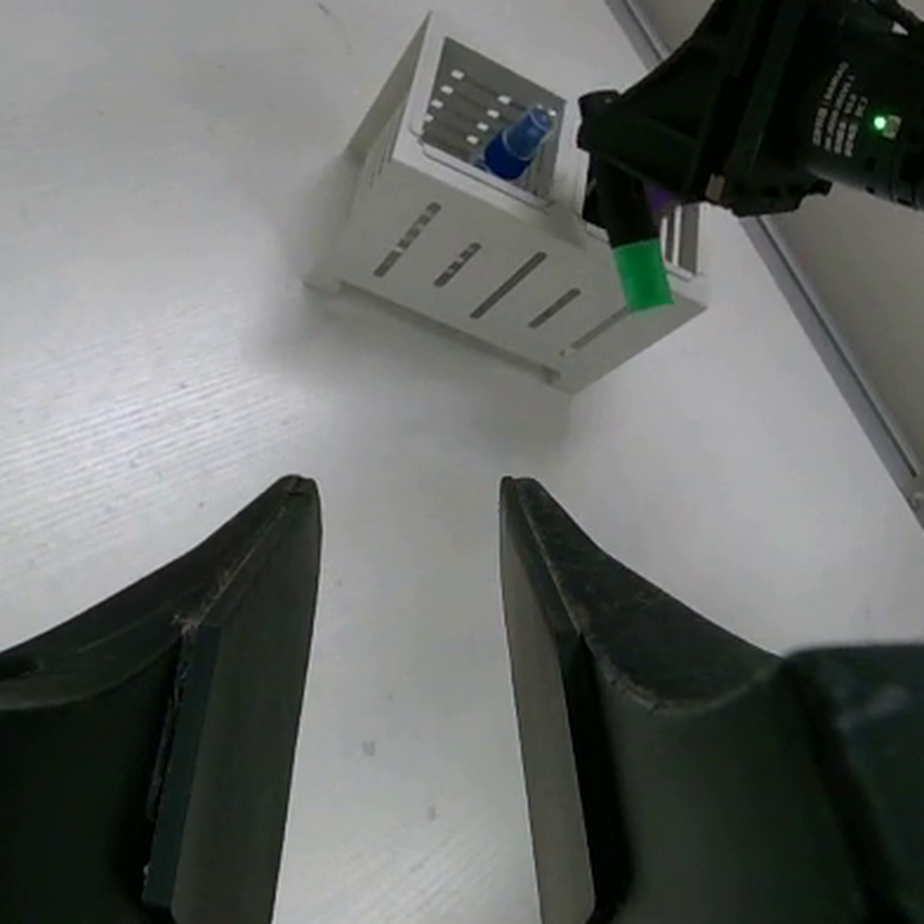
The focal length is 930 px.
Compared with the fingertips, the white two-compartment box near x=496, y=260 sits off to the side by 3.5 centimetres right.
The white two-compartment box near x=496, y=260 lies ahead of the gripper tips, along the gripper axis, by 27.8 centimetres.
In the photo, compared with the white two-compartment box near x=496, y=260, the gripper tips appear lower.
